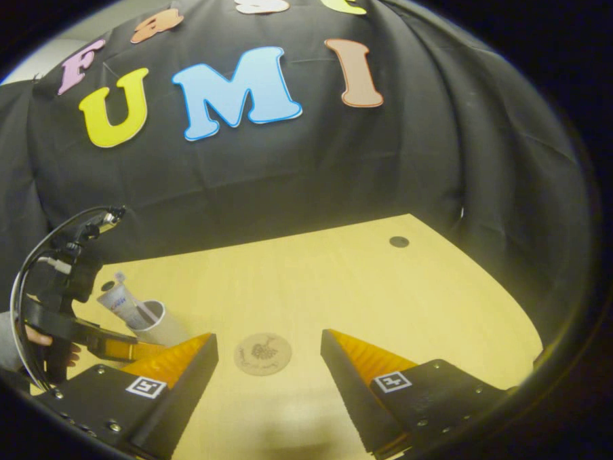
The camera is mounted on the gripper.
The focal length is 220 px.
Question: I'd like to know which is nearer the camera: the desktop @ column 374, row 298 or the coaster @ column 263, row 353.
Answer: The coaster, it seems.

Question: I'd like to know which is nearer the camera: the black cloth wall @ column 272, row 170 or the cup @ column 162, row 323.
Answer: The cup, it seems.

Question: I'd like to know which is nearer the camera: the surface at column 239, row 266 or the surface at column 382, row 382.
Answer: The surface at column 382, row 382, it seems.

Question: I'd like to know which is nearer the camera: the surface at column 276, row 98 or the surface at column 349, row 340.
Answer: The surface at column 349, row 340, it seems.

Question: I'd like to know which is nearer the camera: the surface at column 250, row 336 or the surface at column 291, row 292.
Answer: The surface at column 250, row 336, it seems.

